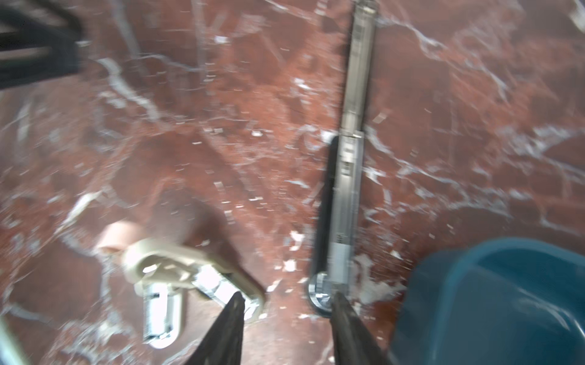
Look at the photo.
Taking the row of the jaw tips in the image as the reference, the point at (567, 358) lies below it.
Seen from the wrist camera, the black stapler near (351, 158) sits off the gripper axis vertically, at 2.7 cm up.
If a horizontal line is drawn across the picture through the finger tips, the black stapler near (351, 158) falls above it.
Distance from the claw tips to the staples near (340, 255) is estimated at 7.3 cm.
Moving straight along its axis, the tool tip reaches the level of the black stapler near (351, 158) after 10.4 cm.
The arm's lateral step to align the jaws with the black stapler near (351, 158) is 5.9 cm to the right.
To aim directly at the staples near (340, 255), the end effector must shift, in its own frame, down.
